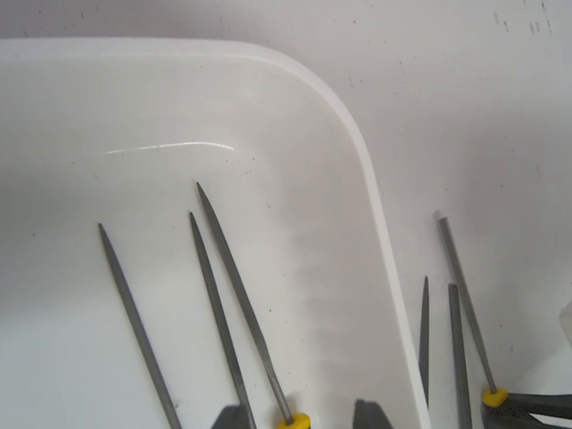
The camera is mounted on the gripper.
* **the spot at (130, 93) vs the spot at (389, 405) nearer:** spot at (130, 93)
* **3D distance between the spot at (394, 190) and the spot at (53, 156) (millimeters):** 202
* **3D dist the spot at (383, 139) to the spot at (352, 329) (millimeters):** 129
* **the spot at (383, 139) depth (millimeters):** 265
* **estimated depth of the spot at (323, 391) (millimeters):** 211
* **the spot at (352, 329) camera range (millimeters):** 190
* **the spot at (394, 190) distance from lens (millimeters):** 265
